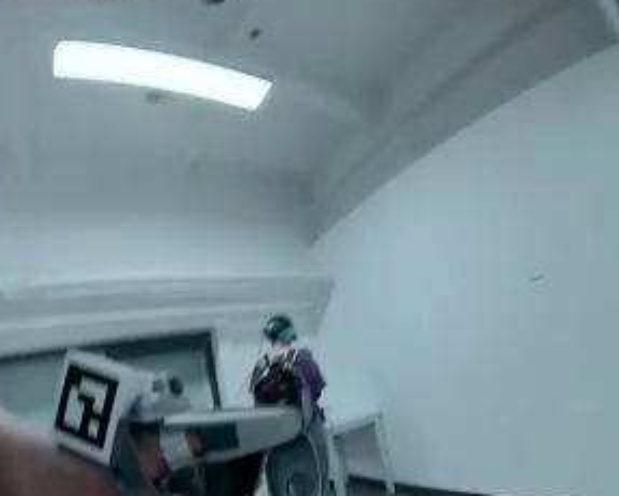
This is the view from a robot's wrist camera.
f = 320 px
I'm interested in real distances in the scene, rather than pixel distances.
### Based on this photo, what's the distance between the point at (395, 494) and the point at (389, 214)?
Around 232 cm

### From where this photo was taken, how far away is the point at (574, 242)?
Around 133 cm

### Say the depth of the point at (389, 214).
Around 261 cm

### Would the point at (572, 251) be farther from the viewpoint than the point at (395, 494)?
No

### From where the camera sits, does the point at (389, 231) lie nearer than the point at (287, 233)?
Yes

